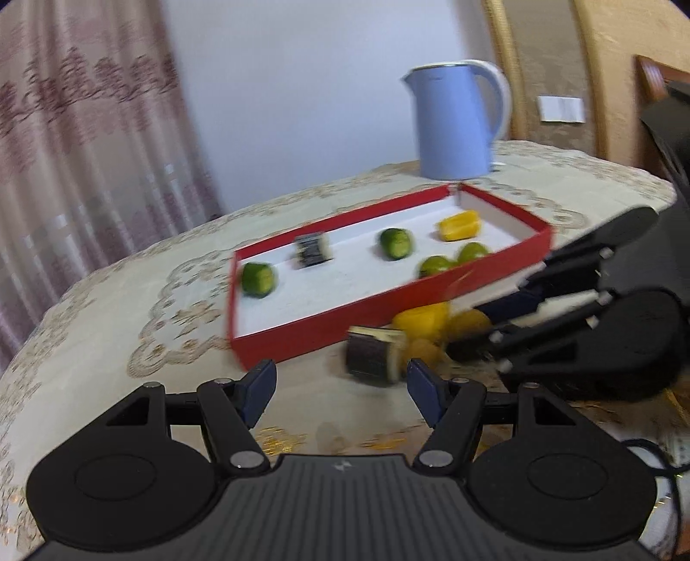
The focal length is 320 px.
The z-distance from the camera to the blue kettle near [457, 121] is 51.2 centimetres.
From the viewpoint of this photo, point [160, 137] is 106.0 centimetres away.
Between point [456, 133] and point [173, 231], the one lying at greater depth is point [173, 231].
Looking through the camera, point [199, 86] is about 109.3 centimetres away.
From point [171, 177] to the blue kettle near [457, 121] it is 112.7 centimetres.
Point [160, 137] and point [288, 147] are 54.6 centimetres apart.
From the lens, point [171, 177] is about 114.7 centimetres away.
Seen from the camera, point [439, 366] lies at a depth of 20.0 centimetres.
